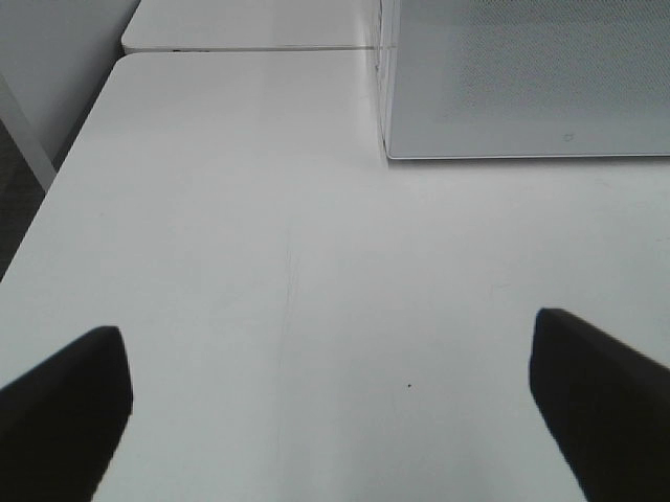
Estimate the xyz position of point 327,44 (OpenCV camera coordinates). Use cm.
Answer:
(-0.8, -26.0, 73.2)

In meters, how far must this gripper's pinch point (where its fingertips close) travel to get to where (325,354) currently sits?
0.289

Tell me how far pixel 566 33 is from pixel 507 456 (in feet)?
1.106

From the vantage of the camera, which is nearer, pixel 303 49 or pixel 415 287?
pixel 415 287

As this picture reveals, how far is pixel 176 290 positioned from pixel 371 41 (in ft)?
1.536

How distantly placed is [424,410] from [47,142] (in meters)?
0.509

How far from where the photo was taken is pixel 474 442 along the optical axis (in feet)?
1.158

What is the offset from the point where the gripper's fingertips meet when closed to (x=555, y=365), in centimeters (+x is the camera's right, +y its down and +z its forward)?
(4.7, -0.3, -1.0)

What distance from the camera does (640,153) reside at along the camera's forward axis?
0.529 metres

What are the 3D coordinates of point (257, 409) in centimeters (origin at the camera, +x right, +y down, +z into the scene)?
(-5.5, 13.0, 37.3)

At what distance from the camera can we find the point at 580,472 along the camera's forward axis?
0.104 m

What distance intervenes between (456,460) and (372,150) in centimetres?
33.1

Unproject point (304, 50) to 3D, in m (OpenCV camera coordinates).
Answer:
(-0.040, -0.247, 0.722)

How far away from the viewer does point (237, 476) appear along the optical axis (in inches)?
13.46

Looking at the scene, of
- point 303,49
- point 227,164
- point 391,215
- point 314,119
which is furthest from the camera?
point 303,49

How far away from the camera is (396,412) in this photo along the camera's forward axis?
1.209 ft

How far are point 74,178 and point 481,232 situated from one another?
0.421 meters

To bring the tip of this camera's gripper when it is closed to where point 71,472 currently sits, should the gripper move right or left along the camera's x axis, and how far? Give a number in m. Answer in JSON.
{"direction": "left", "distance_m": 0.048}

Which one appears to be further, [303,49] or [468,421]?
[303,49]

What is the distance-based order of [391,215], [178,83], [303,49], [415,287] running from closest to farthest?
[415,287]
[391,215]
[178,83]
[303,49]

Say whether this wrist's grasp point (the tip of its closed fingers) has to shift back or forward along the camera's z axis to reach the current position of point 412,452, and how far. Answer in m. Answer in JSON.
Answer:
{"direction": "forward", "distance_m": 0.229}

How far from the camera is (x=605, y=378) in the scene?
0.093 metres

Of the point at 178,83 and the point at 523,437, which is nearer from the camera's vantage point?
the point at 523,437

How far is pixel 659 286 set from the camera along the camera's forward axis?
1.430 ft

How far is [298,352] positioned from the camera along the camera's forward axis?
0.402m

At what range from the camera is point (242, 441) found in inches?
14.08

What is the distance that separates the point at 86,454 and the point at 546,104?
486 mm
